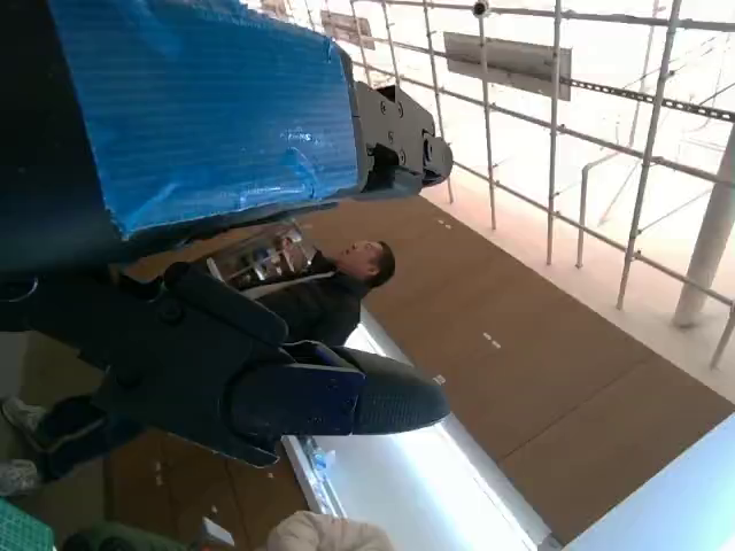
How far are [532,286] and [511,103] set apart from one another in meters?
1.642

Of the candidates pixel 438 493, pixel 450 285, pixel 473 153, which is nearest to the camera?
pixel 438 493

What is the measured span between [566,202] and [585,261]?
468mm

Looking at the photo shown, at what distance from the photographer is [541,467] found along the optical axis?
1654mm

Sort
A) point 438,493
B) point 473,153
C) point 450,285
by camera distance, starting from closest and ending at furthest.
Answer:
point 438,493
point 450,285
point 473,153

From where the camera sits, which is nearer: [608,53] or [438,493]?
[438,493]

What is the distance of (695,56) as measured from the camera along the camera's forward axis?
88.81 inches

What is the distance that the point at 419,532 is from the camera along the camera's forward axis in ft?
5.680

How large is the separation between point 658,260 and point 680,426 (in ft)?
4.755

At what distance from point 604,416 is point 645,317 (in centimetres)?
117.2

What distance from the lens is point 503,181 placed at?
12.004ft

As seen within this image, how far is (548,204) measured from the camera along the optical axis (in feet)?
10.825

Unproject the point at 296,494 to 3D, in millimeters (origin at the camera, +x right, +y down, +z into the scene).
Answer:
(-288, 898, 1866)

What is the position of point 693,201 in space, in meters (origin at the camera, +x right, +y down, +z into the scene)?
(1.890, -0.446, 2.576)

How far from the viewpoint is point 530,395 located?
1.881 meters

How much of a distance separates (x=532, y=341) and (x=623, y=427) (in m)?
0.526

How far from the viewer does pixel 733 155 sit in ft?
6.371

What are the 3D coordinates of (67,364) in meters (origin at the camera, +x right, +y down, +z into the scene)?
(-1.558, 0.448, 2.326)

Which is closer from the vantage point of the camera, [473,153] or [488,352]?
[488,352]

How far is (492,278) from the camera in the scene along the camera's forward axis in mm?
2477

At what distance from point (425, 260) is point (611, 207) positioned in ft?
4.333

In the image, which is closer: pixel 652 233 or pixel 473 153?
pixel 652 233

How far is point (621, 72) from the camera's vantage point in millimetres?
2553
